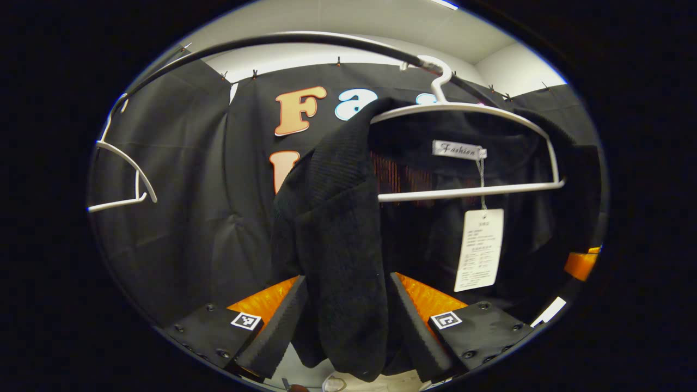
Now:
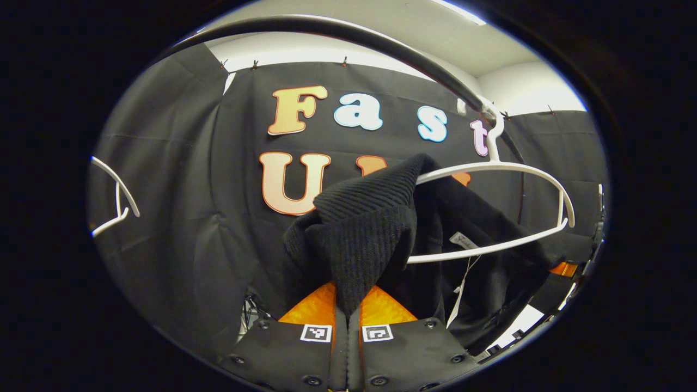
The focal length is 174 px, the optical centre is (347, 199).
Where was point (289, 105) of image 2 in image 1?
[292, 107]
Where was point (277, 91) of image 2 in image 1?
[279, 95]
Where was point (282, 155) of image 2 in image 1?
[290, 154]
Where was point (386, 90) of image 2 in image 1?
[382, 83]
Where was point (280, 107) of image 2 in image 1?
[283, 110]
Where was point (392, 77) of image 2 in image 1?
[387, 70]
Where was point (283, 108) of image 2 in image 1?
[286, 111]
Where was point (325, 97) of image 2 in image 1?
[324, 96]
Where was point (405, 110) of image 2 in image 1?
[404, 99]
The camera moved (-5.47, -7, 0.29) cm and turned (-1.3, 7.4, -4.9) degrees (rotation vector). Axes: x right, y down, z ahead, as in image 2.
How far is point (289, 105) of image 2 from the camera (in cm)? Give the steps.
In image 1: (292, 107)
Lens distortion: too large to triangulate
Depth by eye ≈ 76.7 cm
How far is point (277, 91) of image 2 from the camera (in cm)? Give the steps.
In image 1: (279, 95)
Lens distortion: too large to triangulate
Depth by eye ≈ 74.9 cm
